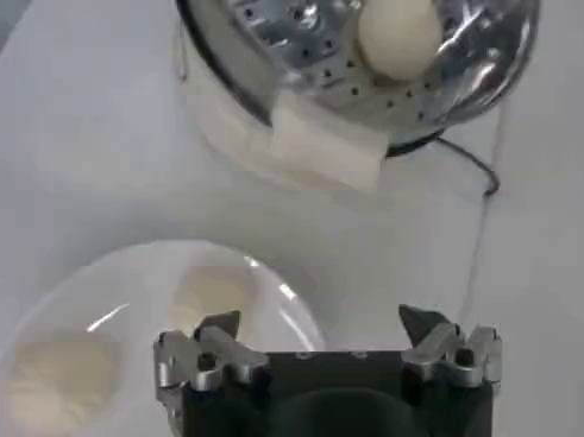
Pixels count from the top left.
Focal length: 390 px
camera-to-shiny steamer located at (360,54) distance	13.3 inches
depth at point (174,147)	16.6 inches
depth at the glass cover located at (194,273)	can't see any glass cover
